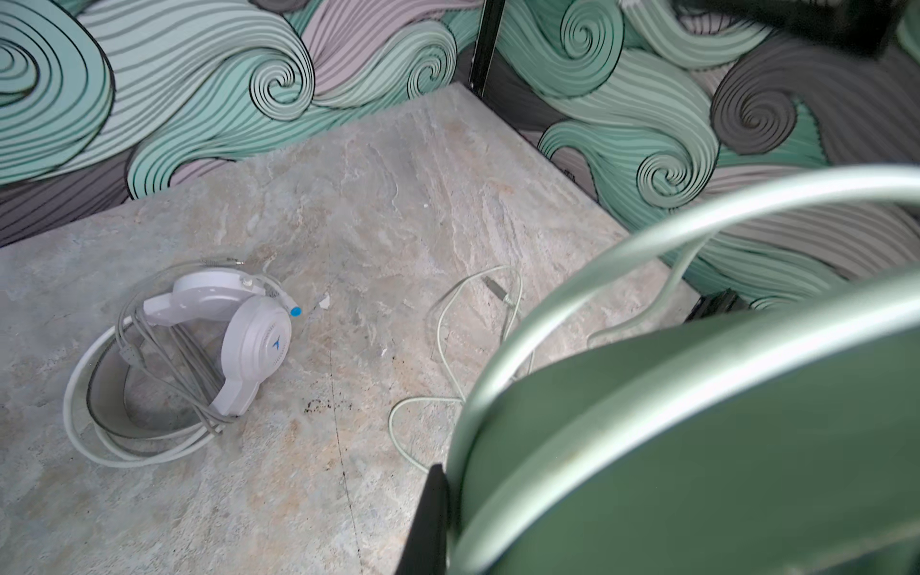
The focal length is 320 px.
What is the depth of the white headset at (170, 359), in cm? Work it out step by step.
Physical size: about 18.3 cm
Edge pixels: (120, 316), (236, 416)
Size in pixels = sqrt((236 - 120)^2 + (416 - 316)^2) = 153 px
Distance = focal length * physical size / size in pixels = 320 * 18.3 / 153 = 38.3 cm
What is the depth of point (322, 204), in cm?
56.1
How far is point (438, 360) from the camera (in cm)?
47.0
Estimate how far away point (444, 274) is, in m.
0.54
